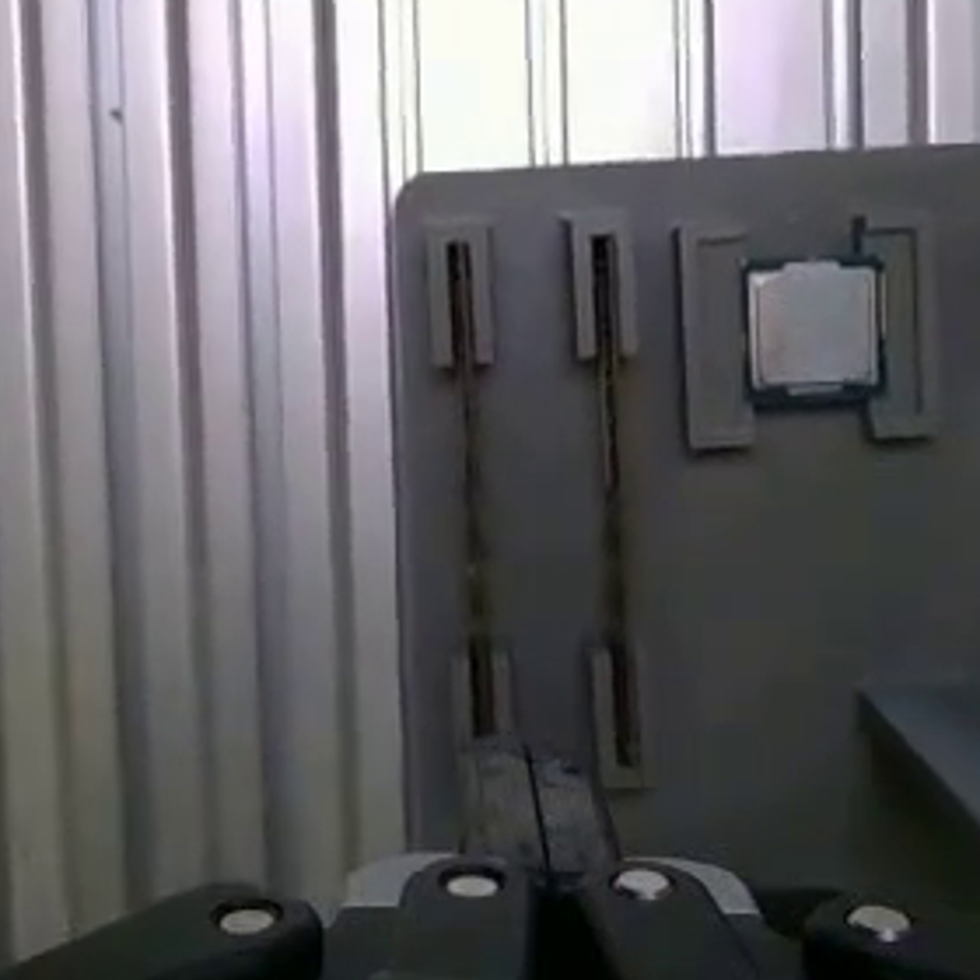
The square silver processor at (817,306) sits 350 mm from the camera.
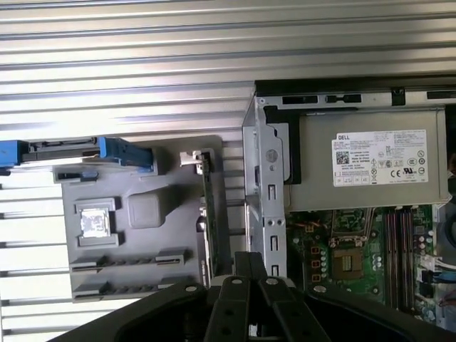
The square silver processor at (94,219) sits 360 mm from the camera.
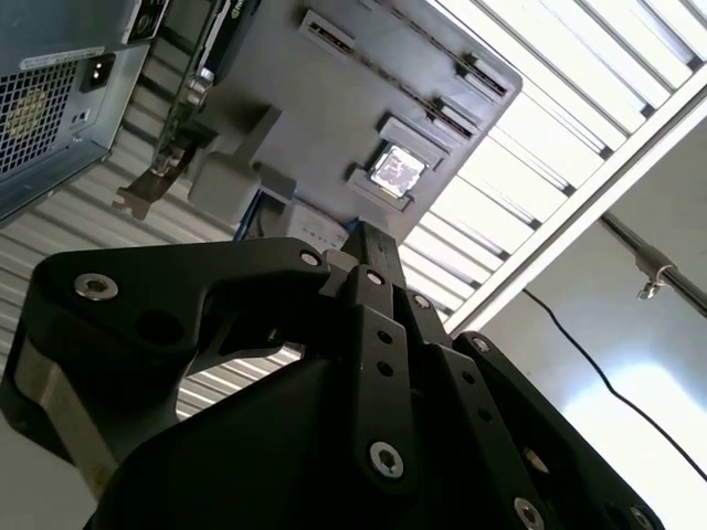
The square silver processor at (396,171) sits 342 mm from the camera.
